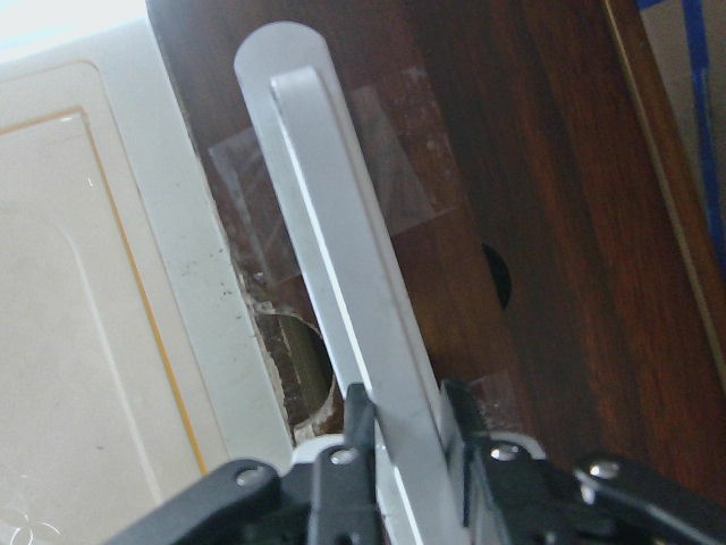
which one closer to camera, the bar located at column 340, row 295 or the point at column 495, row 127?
Going with the bar located at column 340, row 295.
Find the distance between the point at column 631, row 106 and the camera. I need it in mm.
Its depth is about 238 millimetres.
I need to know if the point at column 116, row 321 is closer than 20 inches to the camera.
yes
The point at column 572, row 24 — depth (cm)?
Approximately 24 centimetres.
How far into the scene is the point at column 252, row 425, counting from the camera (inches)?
About 9 inches from the camera.
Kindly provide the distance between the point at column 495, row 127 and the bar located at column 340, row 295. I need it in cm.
That's roughly 13 centimetres.
